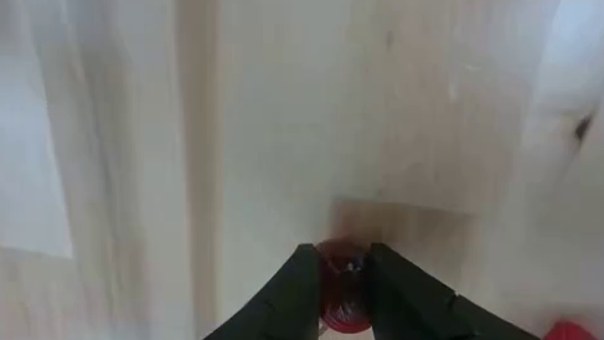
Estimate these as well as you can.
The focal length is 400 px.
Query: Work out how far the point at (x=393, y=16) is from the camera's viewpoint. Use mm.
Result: 93
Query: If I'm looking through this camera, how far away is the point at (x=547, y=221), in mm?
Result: 100
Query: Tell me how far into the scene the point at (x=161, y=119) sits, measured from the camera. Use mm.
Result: 114
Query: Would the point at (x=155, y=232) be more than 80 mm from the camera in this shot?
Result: yes
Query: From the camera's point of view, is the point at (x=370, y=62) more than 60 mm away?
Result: yes
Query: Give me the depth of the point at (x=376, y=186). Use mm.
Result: 107
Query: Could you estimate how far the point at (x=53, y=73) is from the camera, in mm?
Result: 116
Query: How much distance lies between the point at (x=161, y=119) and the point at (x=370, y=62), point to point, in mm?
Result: 59
